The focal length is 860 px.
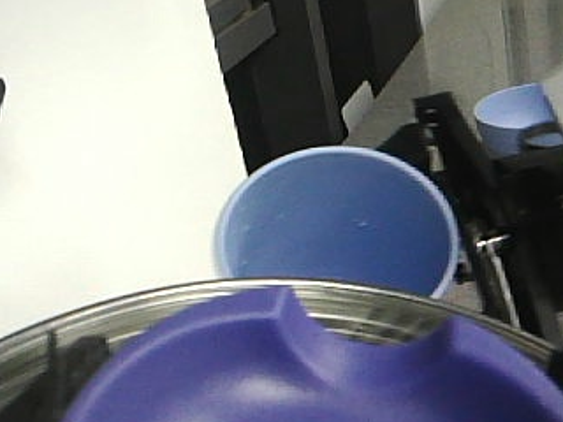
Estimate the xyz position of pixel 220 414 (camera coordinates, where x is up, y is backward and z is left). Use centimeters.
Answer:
(-2.1, -9.2, 0.6)

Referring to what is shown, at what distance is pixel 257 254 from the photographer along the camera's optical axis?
1.144 feet

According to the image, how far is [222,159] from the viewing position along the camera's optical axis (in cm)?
86.1

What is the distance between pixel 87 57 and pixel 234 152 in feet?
0.834

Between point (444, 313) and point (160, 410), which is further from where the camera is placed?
point (444, 313)

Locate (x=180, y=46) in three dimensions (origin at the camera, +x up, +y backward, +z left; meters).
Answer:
(0.150, -0.785, 0.092)

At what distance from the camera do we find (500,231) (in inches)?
13.04

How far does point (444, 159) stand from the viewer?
0.359 meters

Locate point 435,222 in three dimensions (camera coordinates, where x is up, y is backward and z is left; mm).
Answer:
(-4, -319, -57)

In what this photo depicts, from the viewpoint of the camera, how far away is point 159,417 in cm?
9.0

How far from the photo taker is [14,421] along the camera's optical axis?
0.288 feet

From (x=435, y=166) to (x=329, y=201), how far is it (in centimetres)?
4.8

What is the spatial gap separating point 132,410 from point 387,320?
4.43 inches

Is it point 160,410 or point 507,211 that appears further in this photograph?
point 507,211

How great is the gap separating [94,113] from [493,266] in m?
0.416

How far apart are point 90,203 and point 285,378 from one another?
1.930ft

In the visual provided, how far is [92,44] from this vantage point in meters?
0.664

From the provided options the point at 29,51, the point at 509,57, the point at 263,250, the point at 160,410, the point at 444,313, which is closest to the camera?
the point at 160,410

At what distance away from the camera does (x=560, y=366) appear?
0.325 ft

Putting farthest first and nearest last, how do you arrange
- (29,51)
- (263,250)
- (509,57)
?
(509,57) → (29,51) → (263,250)

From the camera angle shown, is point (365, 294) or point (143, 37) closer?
point (365, 294)

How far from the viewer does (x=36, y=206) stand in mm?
608
